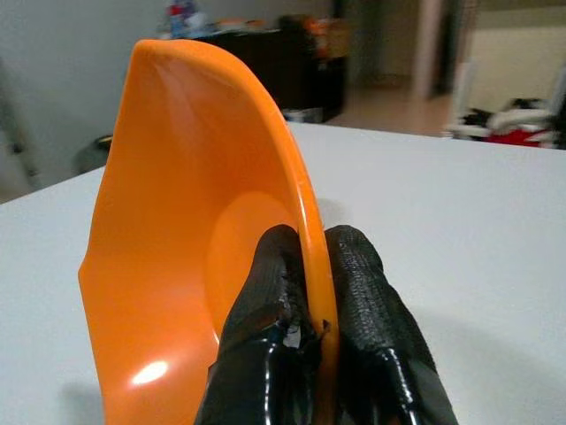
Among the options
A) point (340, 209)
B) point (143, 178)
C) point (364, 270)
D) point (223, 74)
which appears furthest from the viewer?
point (340, 209)

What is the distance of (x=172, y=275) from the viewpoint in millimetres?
189

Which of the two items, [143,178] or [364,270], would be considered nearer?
[364,270]

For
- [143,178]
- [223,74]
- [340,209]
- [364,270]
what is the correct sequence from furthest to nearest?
[340,209] > [143,178] > [223,74] > [364,270]

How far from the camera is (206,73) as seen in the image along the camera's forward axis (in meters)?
0.101

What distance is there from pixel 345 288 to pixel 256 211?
0.078 metres

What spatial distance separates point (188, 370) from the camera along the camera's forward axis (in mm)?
176

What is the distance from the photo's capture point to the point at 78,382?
20.5cm

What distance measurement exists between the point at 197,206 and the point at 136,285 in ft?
0.200

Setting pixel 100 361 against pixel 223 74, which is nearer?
pixel 223 74

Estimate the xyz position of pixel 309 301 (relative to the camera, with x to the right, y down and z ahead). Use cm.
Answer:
(0.5, 1.7, 6.5)

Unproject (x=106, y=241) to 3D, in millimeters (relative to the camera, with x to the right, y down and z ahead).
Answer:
(-94, 17, 190)

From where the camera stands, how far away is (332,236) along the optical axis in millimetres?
82

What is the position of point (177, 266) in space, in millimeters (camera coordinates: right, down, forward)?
(-55, 30, 187)

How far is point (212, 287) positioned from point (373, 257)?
0.388 ft

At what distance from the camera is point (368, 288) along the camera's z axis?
0.213ft

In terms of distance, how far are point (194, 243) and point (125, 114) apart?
0.069 m

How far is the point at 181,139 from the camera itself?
150mm

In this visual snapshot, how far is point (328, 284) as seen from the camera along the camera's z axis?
0.214 feet

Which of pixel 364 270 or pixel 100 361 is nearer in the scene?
pixel 364 270

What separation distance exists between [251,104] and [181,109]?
57 millimetres

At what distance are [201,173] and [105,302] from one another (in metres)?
0.096

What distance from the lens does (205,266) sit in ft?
0.592
